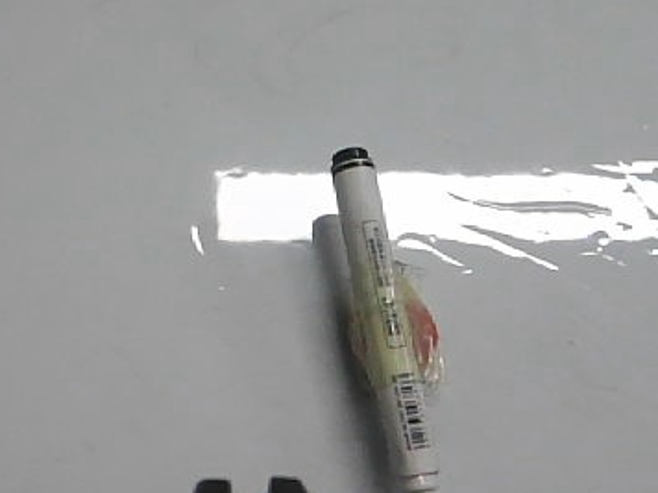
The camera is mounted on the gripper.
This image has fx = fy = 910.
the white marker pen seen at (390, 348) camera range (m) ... 0.293
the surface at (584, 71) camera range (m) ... 0.382
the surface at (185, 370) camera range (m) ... 0.302
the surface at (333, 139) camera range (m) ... 0.351
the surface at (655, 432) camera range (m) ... 0.321
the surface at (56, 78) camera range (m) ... 0.342
